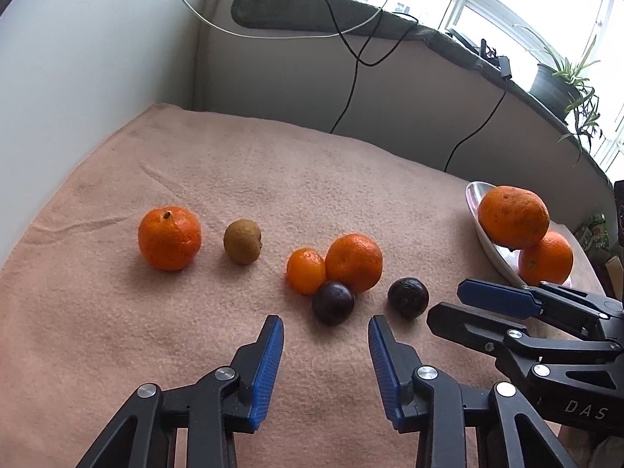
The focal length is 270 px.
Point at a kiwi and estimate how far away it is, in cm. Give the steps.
Position in the image: (242, 241)
Opposite edges: (242, 218), (242, 265)
Span in pixels = 265 - 218 = 47 px
True span ≈ 2.8 cm
Depth = focal length · true span / span in pixels = 270 · 2.8 / 47 = 16.1 cm
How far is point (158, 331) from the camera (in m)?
0.117
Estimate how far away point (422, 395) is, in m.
0.070
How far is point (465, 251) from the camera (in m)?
0.237
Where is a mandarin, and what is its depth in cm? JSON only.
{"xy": [169, 238], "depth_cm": 12.9}
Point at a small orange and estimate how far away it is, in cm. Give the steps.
Position in the image: (305, 270)
Opposite edges: (291, 287), (319, 254)
Span in pixels = √((319 - 291)² + (287 - 254)²) = 43 px
True span ≈ 2.6 cm
Depth = focal length · true span / span in pixels = 270 · 2.6 / 43 = 16.3 cm
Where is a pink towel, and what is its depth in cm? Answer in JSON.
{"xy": [200, 172], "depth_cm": 20.5}
